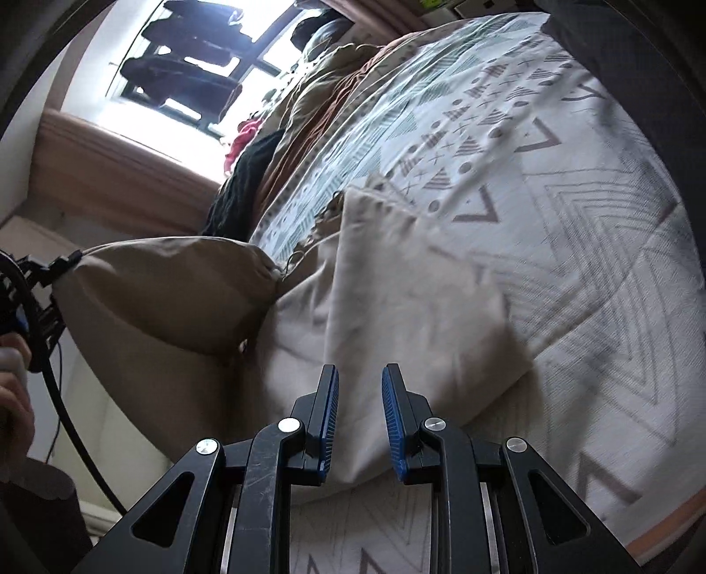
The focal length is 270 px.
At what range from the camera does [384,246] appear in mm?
196

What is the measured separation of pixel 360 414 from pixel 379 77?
2.425 feet

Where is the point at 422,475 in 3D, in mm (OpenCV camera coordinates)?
(19, 50, 66)

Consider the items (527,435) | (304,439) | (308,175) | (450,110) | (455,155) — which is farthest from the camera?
(308,175)

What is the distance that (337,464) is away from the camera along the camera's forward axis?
15.9 centimetres

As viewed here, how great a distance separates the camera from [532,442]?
98 mm

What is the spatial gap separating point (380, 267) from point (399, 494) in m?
0.155

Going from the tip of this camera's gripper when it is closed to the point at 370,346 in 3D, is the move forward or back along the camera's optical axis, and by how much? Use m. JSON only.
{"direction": "forward", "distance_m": 0.047}

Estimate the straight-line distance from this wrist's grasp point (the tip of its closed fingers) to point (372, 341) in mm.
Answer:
50

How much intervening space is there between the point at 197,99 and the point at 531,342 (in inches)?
81.90

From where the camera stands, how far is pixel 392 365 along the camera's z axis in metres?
0.114

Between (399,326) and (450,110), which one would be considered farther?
(450,110)

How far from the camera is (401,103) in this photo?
0.367 metres

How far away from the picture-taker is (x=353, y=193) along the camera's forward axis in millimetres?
242

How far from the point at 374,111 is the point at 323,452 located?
1.885 feet

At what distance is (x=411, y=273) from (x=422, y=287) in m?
0.015

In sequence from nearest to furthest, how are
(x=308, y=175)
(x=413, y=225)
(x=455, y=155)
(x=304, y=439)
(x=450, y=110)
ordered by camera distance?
(x=304, y=439) → (x=413, y=225) → (x=455, y=155) → (x=450, y=110) → (x=308, y=175)

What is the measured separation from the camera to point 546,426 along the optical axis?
9.6cm

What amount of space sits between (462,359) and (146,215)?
6.360 feet

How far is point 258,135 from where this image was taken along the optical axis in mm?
1279

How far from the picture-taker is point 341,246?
0.222 metres

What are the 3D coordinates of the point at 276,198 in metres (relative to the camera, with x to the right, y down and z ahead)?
(-0.223, -0.292, 0.696)

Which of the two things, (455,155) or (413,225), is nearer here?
(413,225)

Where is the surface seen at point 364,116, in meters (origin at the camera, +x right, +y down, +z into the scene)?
(0.016, -0.396, 0.478)

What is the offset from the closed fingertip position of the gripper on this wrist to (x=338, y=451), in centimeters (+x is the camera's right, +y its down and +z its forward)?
(-1.3, 6.2, 3.3)

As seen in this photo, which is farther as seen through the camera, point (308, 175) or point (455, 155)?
point (308, 175)

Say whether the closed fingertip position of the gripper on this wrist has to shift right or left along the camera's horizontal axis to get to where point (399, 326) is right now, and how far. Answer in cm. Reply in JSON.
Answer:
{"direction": "right", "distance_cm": 2.5}
